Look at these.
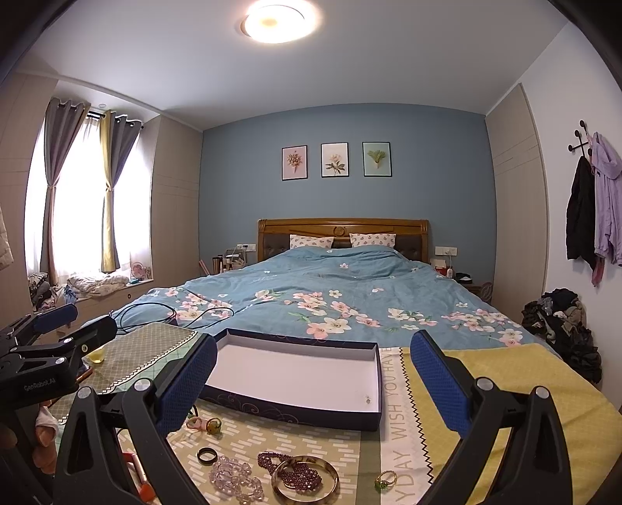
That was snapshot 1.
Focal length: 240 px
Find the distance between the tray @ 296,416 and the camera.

243 mm

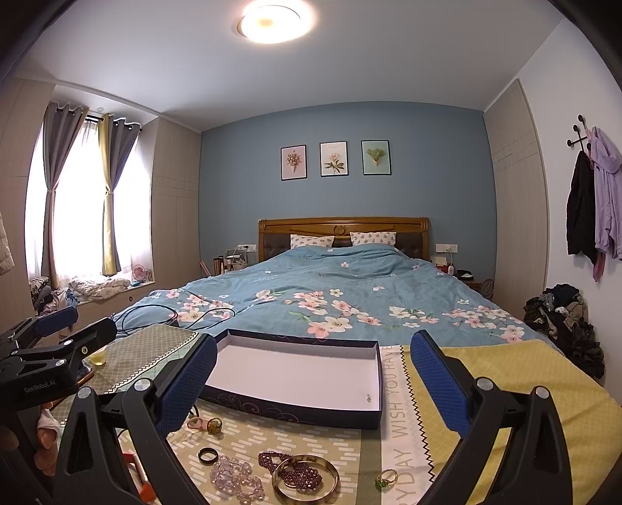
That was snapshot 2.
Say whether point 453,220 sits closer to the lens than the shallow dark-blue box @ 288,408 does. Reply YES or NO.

NO

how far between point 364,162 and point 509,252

1803 mm

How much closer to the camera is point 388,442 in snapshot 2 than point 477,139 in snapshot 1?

1738 mm

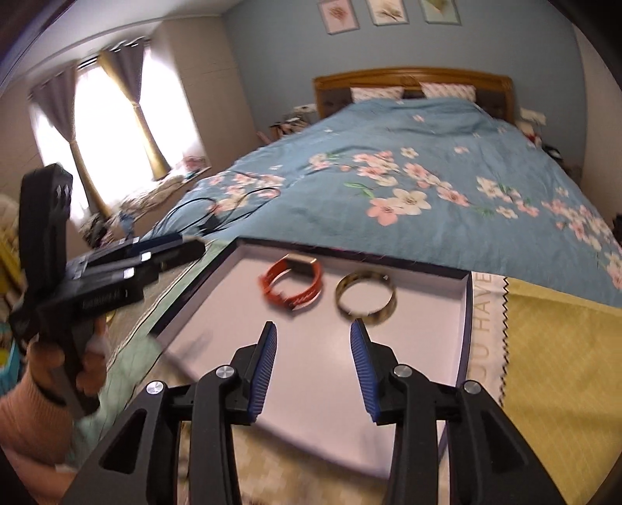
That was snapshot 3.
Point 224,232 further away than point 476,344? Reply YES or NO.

YES

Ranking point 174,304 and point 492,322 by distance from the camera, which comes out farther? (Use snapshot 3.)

Point 174,304

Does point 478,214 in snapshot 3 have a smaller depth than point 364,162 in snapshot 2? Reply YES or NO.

YES

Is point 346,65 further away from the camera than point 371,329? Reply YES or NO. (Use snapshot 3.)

YES

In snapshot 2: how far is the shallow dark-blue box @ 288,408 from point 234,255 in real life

2682 mm

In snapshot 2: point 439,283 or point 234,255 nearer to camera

Point 439,283

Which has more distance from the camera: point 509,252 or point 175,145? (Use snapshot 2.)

Point 175,145

